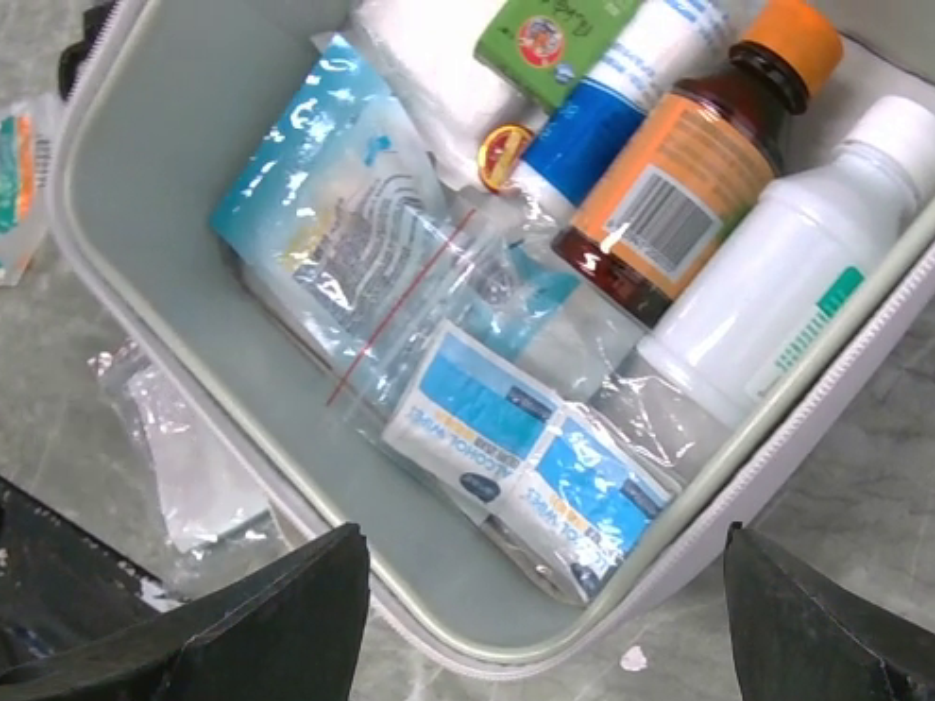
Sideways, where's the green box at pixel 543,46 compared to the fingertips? left 0.5 cm
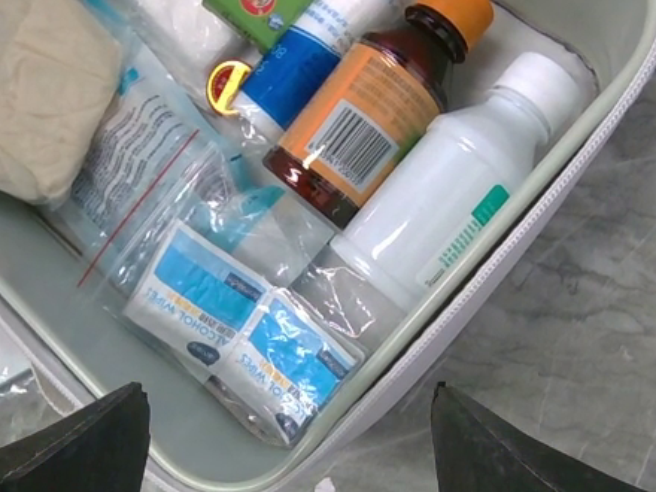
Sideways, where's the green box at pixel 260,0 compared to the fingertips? left 1.6 cm
